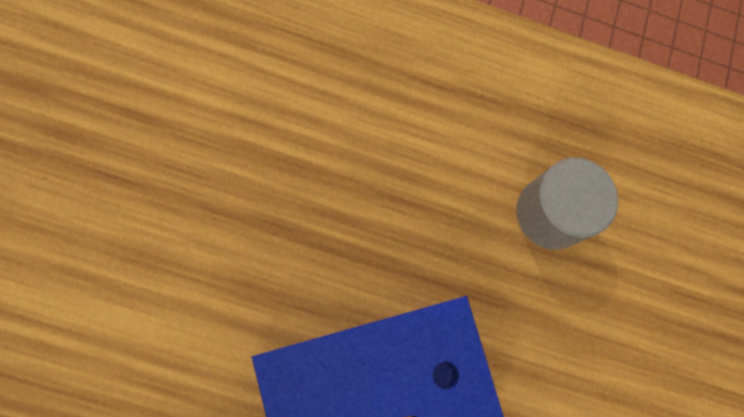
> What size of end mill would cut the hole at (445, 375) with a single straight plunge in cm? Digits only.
1.0
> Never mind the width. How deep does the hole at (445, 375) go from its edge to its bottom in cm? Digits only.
1.1
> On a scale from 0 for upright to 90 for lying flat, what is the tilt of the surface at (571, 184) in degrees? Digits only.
90
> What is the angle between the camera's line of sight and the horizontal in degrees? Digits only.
74
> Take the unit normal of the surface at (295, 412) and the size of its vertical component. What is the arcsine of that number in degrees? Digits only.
90
